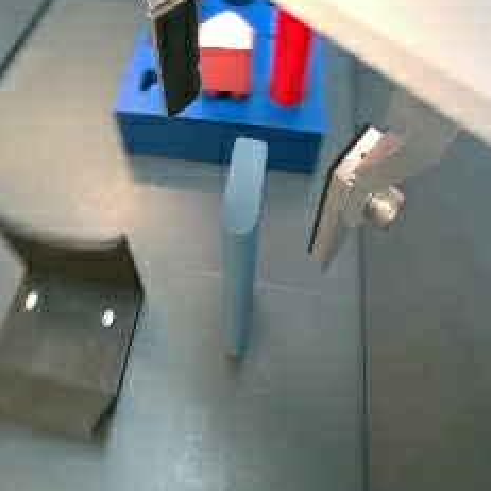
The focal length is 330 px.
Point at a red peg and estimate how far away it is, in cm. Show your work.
Pixel: (292, 49)
Endpoints: (274, 56), (306, 59)
Apparent size = √((306 - 274)² + (59 - 56)²) = 32 px
Physical size ≈ 3.2 cm
Depth = focal length · physical size / apparent size = 330 · 3.2 / 32 = 33.0 cm
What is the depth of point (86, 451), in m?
0.263
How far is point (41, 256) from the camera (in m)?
0.297
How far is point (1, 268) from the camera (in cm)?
33.3
